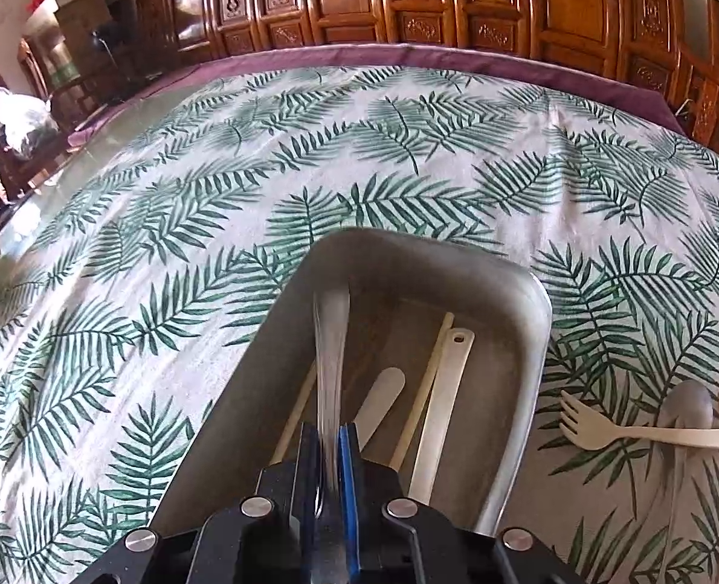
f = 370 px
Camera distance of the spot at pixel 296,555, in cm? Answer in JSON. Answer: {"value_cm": 6.1}
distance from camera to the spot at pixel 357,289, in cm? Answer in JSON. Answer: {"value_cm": 21.8}
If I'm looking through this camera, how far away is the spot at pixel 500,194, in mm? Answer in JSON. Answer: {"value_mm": 284}
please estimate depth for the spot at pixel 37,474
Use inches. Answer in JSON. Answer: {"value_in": 6.8}
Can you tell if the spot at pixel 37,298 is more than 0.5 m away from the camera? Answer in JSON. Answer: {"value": false}
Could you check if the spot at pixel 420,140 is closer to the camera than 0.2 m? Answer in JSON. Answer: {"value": false}
